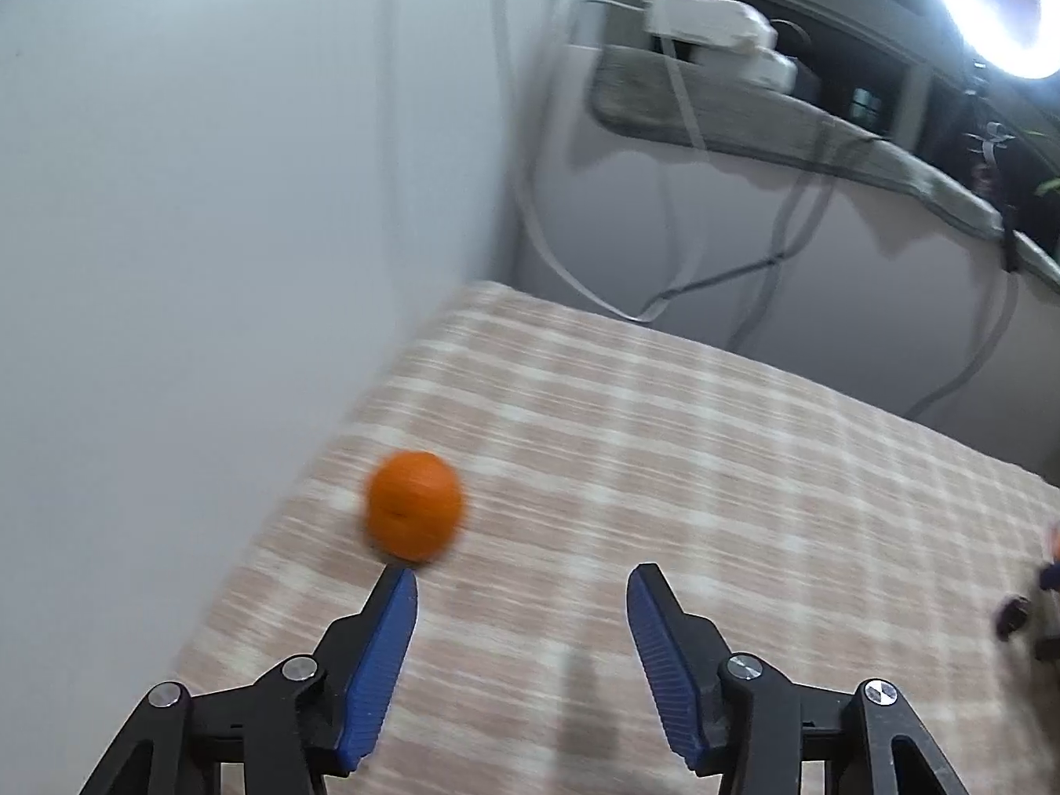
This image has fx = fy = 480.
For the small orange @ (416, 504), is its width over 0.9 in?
yes

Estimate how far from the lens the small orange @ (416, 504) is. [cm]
15.3 cm

